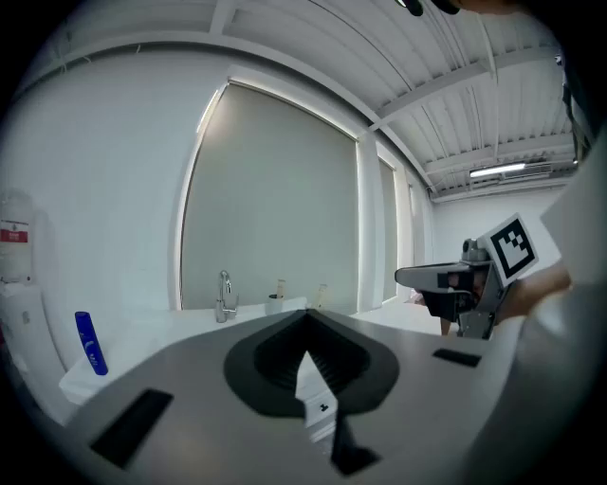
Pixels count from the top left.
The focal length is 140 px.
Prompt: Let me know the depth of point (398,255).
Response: 1.90 m

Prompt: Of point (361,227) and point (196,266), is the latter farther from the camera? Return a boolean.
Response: false

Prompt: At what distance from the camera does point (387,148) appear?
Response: 1.60 m

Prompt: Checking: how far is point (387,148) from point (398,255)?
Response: 1.55 m

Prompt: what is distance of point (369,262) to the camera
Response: 1.34 m

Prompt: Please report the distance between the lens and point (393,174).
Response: 1.97 m

